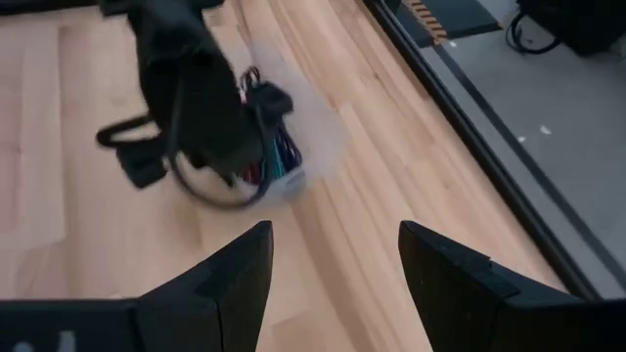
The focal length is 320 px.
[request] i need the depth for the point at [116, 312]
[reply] 3.4 cm
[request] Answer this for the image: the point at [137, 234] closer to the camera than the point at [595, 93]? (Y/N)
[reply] Y
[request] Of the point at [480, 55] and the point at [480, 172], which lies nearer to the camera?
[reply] The point at [480, 172]
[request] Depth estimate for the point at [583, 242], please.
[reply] 139.1 cm
